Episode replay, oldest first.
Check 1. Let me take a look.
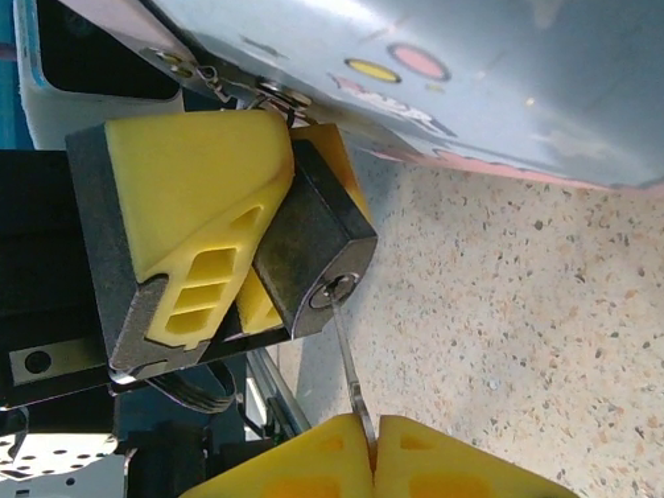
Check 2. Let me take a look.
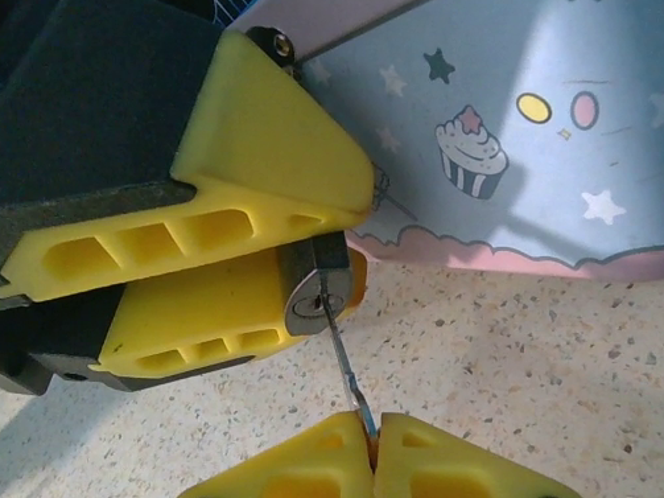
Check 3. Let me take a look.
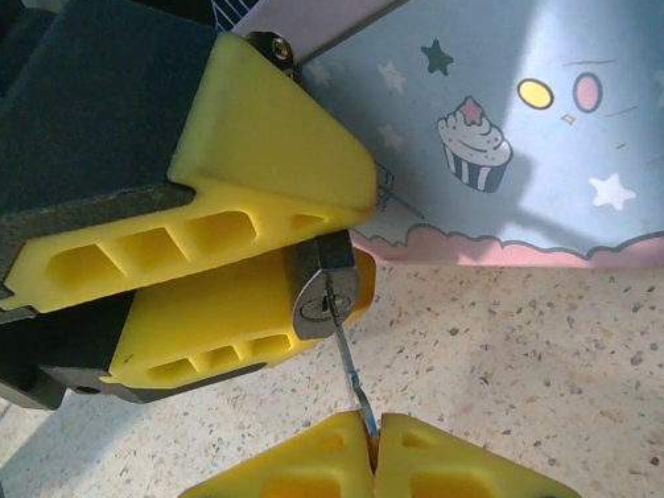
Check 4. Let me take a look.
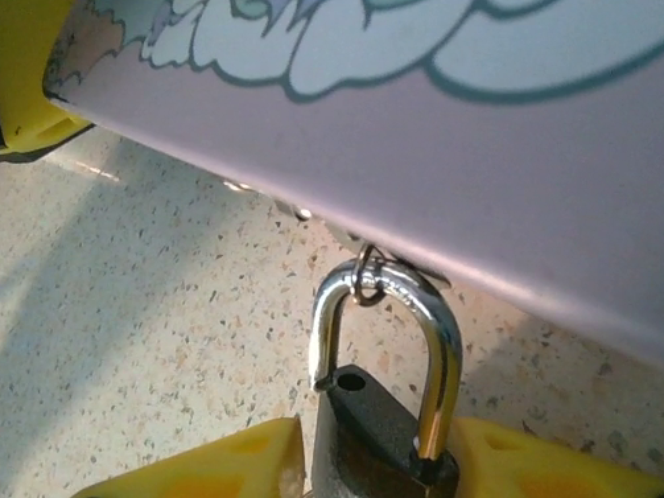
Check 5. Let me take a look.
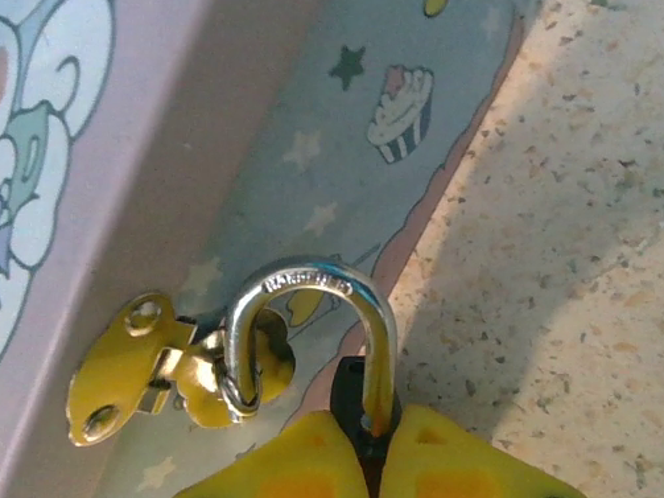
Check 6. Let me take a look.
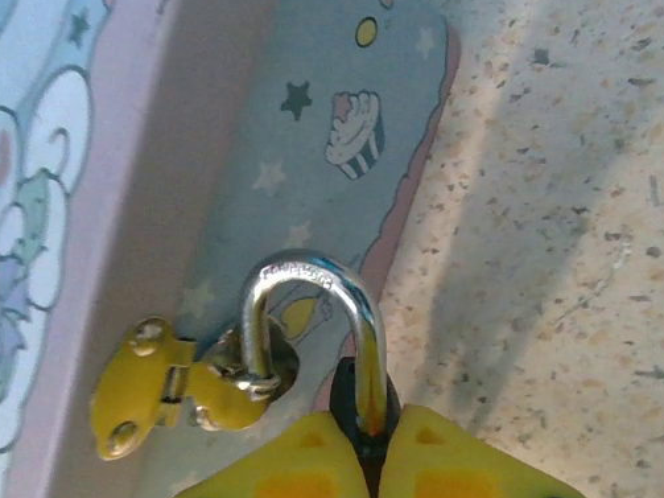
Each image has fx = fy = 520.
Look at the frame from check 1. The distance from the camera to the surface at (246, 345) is 6 inches.
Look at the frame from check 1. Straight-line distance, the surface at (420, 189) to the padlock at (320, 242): 6 inches.
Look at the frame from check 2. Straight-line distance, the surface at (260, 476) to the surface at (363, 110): 3 inches.
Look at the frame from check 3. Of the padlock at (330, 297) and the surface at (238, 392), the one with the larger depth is the surface at (238, 392).
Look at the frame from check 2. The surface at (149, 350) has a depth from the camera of 5 inches.
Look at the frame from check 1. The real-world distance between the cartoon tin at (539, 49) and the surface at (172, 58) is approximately 3 inches.
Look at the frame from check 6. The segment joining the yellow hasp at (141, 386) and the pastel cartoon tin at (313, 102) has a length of 2 inches.
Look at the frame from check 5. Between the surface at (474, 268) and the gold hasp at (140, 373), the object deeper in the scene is the surface at (474, 268).
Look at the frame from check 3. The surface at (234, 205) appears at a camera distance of 3 inches.
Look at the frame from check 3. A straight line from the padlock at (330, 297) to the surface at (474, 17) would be 2 inches long.
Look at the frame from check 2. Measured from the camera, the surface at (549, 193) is 4 inches away.
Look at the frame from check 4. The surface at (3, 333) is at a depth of 12 inches.
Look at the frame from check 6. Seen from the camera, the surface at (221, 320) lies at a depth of 3 inches.
